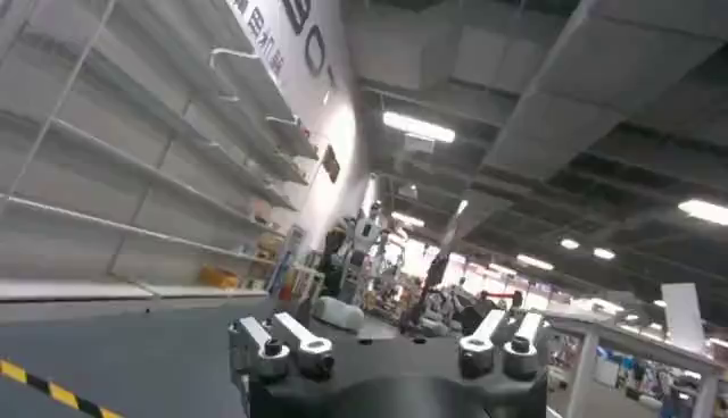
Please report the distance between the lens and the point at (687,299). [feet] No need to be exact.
5
